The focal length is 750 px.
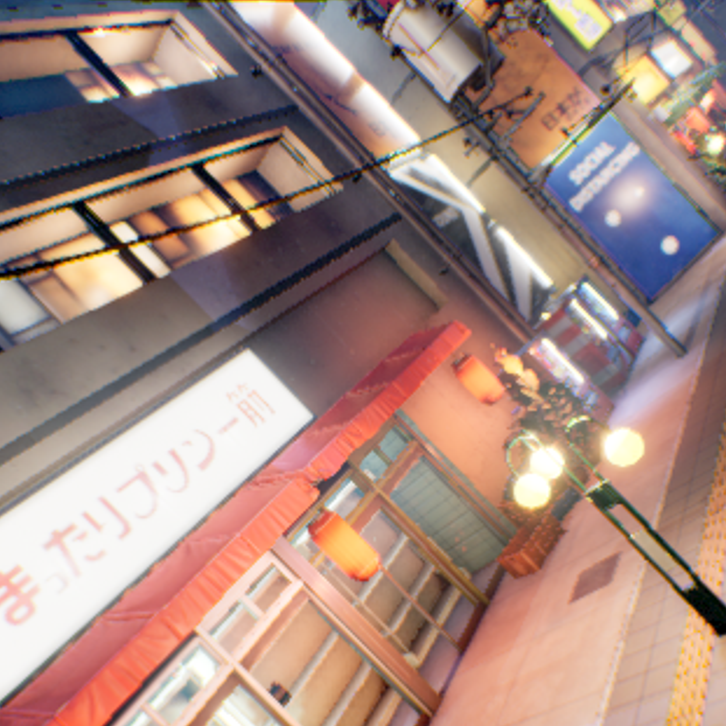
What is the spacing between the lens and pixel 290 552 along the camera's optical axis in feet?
30.4

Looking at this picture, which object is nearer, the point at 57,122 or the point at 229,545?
the point at 229,545

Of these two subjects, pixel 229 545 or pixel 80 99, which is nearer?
pixel 229 545

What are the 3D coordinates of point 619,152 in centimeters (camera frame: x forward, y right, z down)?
(2111, 676, -534)

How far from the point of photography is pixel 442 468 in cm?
1222

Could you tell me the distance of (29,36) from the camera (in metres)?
12.7

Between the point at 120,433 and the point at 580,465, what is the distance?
7.38m

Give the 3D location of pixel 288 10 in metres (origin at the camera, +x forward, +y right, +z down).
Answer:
(18.35, -1.72, -7.74)

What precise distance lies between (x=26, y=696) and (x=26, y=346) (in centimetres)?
416

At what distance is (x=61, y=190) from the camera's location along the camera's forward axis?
35.1 feet

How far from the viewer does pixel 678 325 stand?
16.4 meters

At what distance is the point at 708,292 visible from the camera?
55.1ft

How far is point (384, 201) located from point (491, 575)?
26.5 ft

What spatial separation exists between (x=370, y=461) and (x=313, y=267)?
11.3ft

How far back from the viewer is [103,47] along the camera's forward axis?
14.5m

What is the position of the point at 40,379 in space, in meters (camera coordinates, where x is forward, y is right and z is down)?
(8.57, -3.71, 0.23)

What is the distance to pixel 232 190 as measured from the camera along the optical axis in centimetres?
1502

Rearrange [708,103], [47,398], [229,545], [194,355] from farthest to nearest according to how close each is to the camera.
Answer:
[708,103], [194,355], [47,398], [229,545]

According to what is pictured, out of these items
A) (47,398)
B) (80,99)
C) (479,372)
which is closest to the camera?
(47,398)

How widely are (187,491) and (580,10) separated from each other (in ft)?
61.0

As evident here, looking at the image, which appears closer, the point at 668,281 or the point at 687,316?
the point at 687,316

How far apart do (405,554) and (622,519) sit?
437 centimetres

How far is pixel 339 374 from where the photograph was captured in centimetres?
1231
